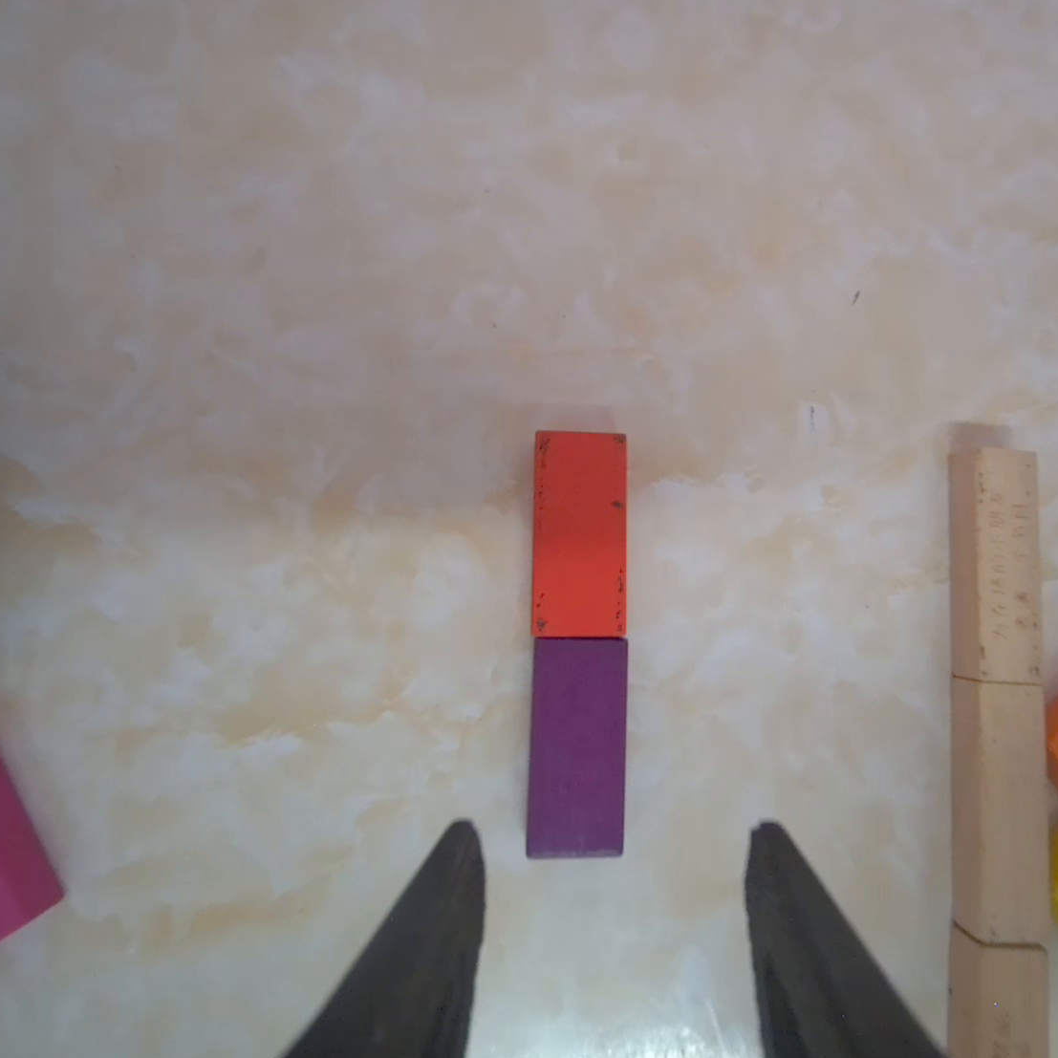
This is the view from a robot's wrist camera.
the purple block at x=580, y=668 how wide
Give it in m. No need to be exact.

Close to 0.03 m.

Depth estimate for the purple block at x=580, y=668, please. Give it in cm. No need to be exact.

The camera is 20 cm from the purple block at x=580, y=668.

